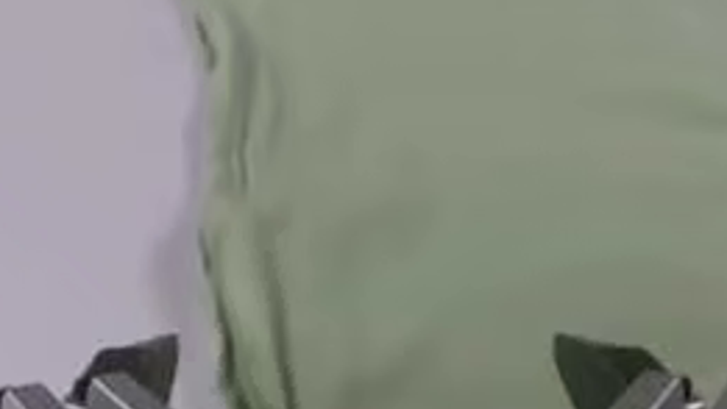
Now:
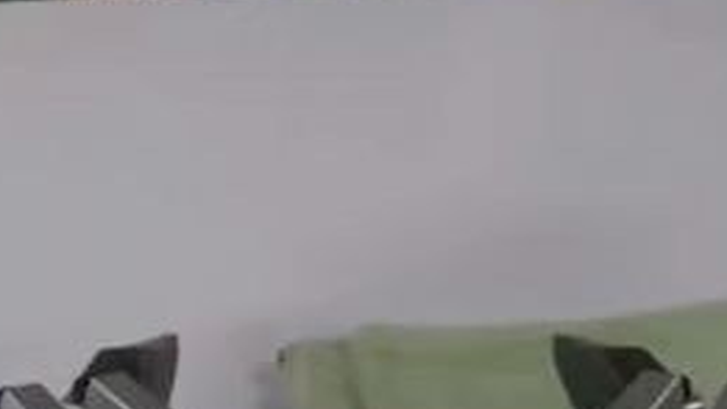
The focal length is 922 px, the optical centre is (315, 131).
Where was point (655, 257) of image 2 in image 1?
[442, 29]
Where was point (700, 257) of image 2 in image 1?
[475, 31]
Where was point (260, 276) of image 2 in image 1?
[162, 23]
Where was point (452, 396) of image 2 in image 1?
[263, 81]
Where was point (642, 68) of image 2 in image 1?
out of view
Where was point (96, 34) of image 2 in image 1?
out of view
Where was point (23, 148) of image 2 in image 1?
out of view
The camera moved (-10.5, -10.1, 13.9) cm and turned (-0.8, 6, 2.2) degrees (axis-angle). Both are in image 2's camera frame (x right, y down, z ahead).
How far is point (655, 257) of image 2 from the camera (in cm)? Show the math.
Match in image 1: (442, 29)
Lens distortion: small
With the camera's turn undone = (442, 29) rotated by (0.8, -6, -2.2) degrees = (341, 14)
Parallax in x = 341 - 655 = -314 px
Pixels from centre = 341 - 315 = 26 px
Depth = (focal length * move right - pixels from centre * move ahead) / parallax = (922 * (-10.5) - 26 * 13.9) / (-314) = (-9681 - 361.4) / (-314) = -10042.4 / (-314) = 32.0 cm
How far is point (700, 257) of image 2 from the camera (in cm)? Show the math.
Match in image 1: (475, 31)
Lens distortion: small
With the camera's turn undone = (475, 31) rotated by (0.8, -6, -2.2) degrees = (373, 15)
Parallax in x = 373 - 700 = -327 px
Pixels from centre = 373 - 315 = 58 px
Depth = (focal length * move right - pixels from centre * move ahead) / parallax = (922 * (-10.5) - 58 * 13.9) / (-327) = (-9681 - 806.2) / (-327) = -10487.2 / (-327) = 32.1 cm
